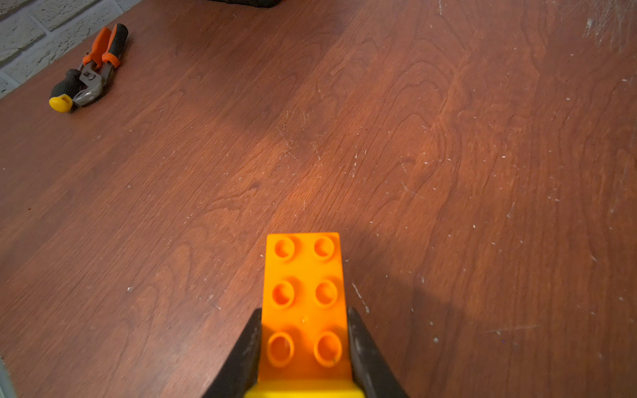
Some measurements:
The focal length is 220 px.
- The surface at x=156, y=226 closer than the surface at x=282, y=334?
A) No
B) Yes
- A
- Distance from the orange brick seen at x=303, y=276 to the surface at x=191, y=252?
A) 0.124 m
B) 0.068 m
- A
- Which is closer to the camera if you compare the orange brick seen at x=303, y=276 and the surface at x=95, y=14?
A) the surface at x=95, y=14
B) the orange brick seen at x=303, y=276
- B
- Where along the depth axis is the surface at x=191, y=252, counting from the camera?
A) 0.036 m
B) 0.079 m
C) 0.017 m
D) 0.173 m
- D
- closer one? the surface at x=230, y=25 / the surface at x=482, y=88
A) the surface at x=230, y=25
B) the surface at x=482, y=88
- B
